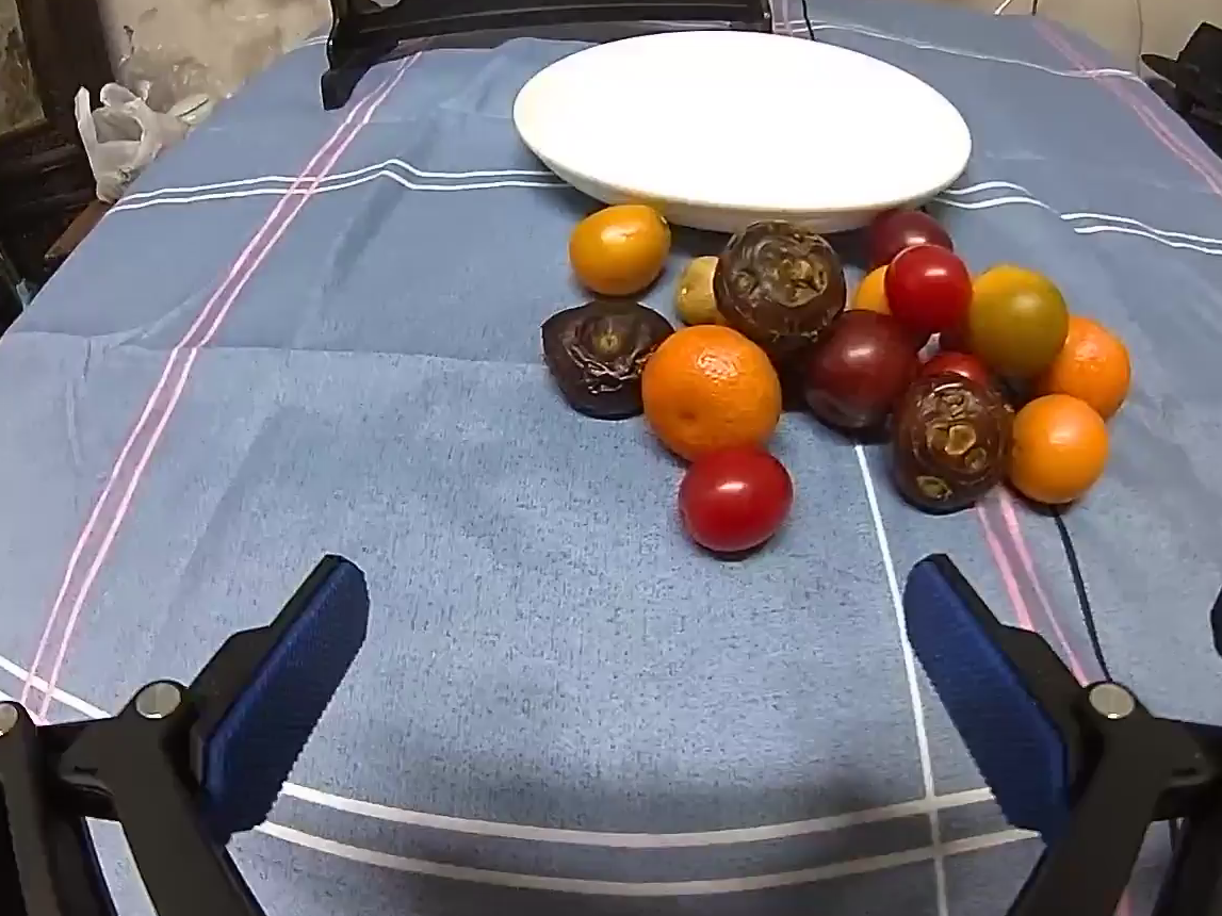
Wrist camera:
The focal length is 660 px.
If you nudge a selection box from the dark wrinkled passion fruit at pixel (951, 441) to the mandarin at pixel (712, 392) on this image using arrow keys, do you press right or left?
left
Sweeping across the picture rightward, which of the red cherry tomato at pixel (734, 499) or the dark wrinkled passion fruit at pixel (951, 441) gets touched first?
the red cherry tomato
